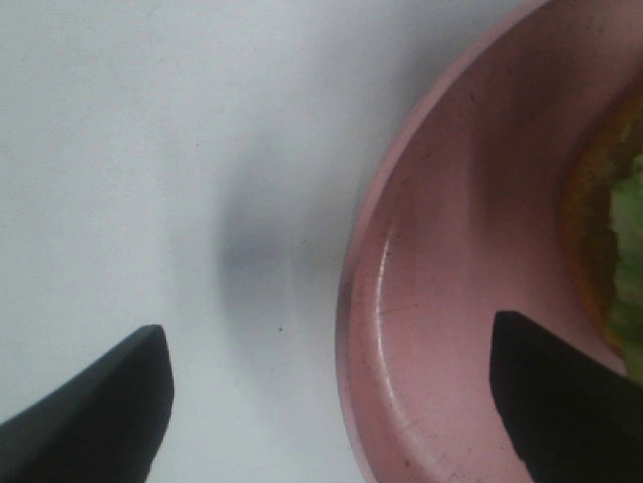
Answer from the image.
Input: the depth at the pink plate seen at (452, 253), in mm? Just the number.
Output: 160
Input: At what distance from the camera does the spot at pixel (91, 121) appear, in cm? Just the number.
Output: 14.9
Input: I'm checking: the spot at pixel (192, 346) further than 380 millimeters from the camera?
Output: no
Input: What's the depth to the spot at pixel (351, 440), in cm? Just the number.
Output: 16.6
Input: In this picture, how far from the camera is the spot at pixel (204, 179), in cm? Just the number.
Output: 15.5
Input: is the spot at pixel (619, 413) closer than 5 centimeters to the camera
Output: no
